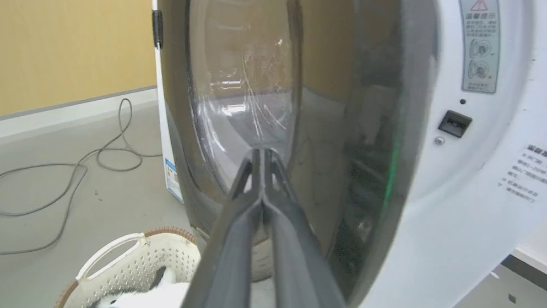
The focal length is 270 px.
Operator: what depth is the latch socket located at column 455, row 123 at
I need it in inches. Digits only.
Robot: 10
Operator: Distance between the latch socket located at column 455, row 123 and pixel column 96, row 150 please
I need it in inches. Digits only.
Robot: 38
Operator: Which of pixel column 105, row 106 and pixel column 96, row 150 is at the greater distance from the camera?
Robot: pixel column 105, row 106
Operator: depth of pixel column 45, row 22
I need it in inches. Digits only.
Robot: 30
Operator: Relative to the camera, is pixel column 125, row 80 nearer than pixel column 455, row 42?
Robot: No.
